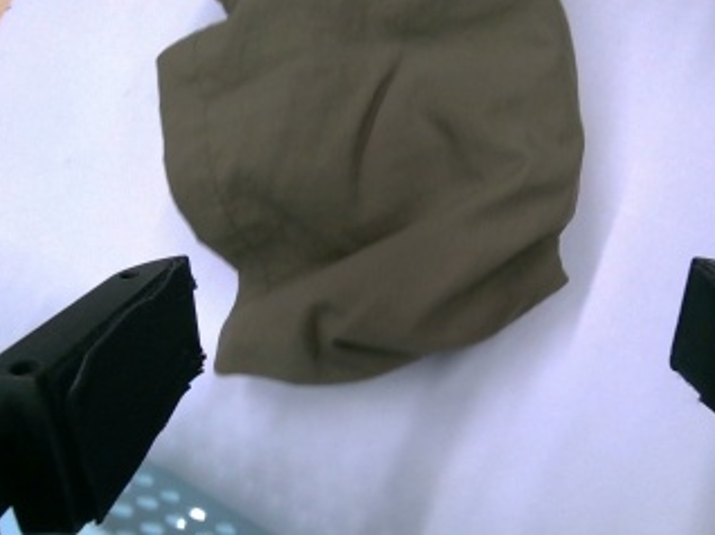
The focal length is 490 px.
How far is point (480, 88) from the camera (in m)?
0.19
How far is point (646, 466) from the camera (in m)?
0.20
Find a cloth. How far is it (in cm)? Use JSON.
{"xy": [372, 174], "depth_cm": 18.4}
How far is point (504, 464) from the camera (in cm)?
20.4
